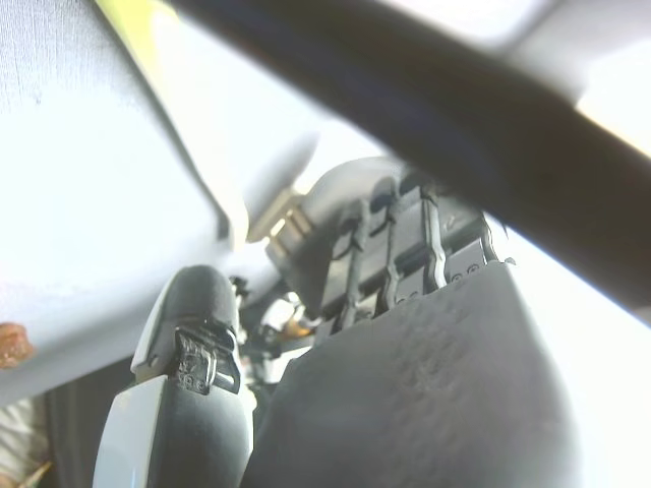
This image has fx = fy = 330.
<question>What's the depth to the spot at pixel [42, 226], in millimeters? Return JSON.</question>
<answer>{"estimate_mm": 218}</answer>
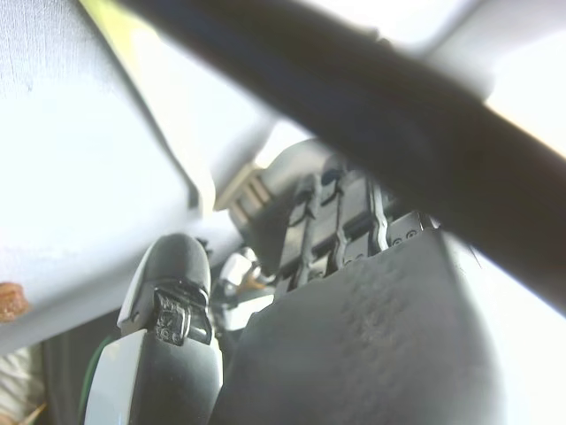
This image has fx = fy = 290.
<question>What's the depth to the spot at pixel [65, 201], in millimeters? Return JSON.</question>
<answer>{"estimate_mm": 240}</answer>
